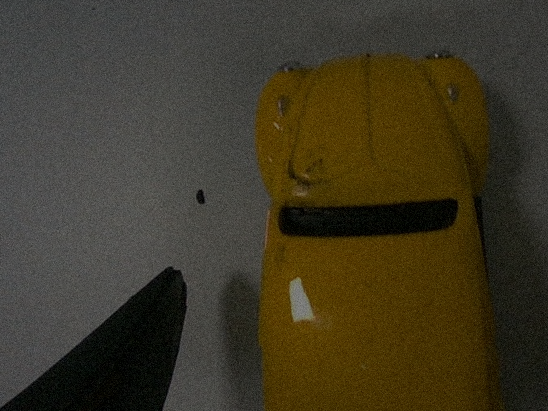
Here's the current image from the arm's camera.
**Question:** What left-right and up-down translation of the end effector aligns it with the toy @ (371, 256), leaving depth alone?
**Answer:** 0.0 cm to the right, 1.7 cm up

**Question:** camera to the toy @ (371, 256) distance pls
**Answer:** 8.0 cm

